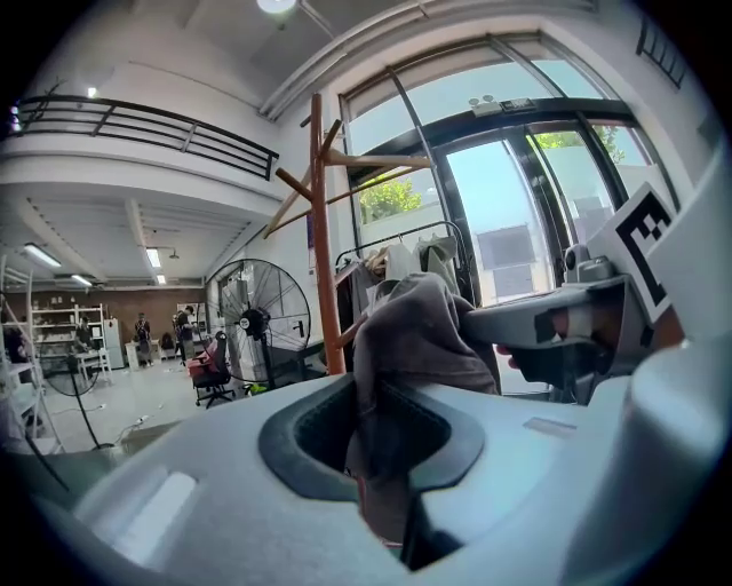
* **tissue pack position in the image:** Not visible
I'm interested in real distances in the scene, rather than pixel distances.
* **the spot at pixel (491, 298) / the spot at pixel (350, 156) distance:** 1.38 m
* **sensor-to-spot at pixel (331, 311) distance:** 0.29 m
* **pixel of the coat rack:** (319, 239)
